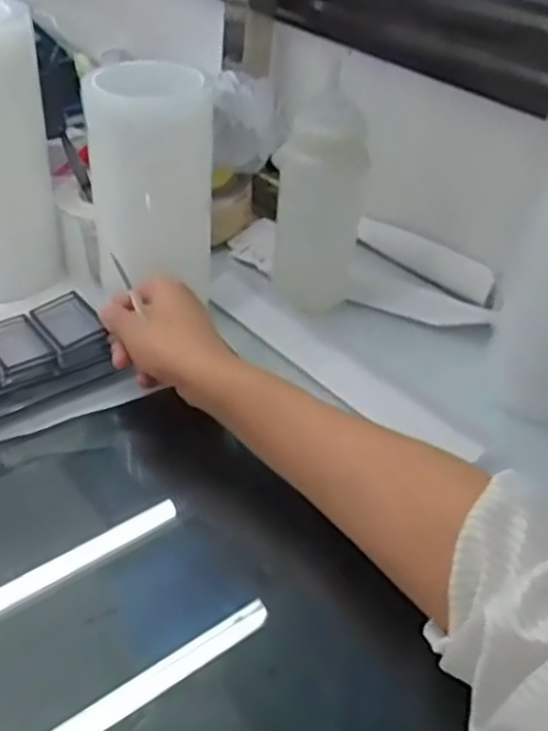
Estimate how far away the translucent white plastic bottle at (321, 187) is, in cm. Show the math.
Endpoints: (326, 89), (318, 313)
Real size ~ 19.1 cm
Apparent size = sqrt((326 - 318)**2 + (313 - 89)**2) = 224 px
Focal length ~ 720 px
Distance = focal length * real size / apparent size = 720 * 19.1 / 224 = 61.4 cm
